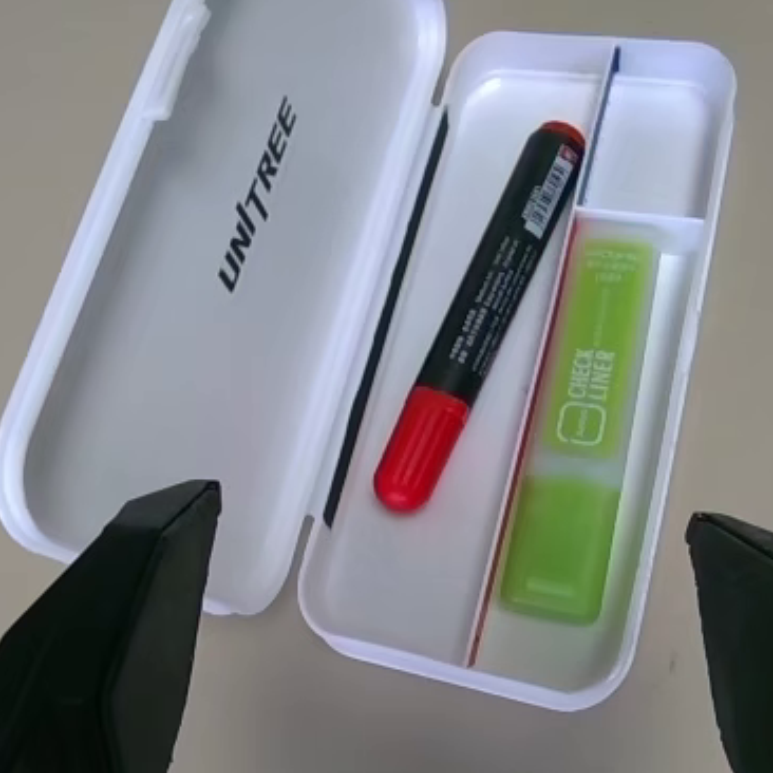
The marker has a width of 1.6 cm.
The object referred to as the marker is roughly 12.6 cm long.
